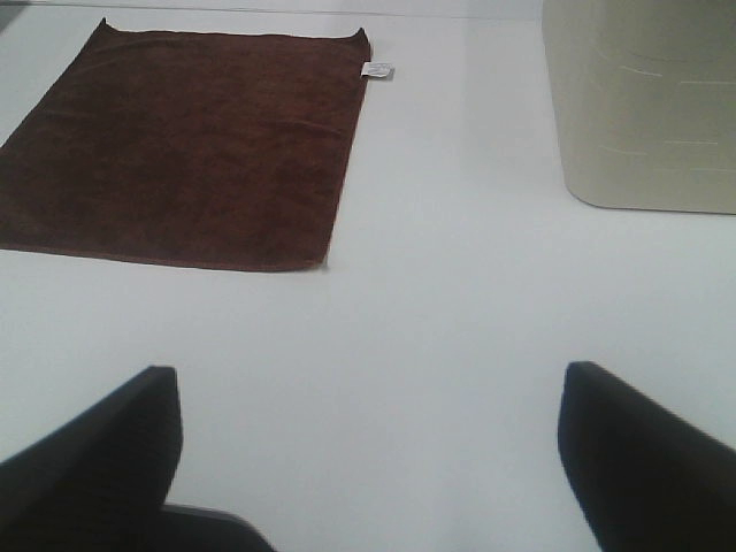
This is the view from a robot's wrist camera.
<question>The spot at pixel column 420, row 41: more than 16 inches from the lens or not?</question>
<answer>yes</answer>
<question>The spot at pixel column 182, row 219: more than 8.1 inches from the lens or not?</question>
<answer>yes</answer>
<question>The spot at pixel column 133, row 84: more than 10 inches from the lens or not?</question>
<answer>yes</answer>
<question>The spot at pixel column 317, row 457: more than 10 inches from the lens or not?</question>
<answer>yes</answer>
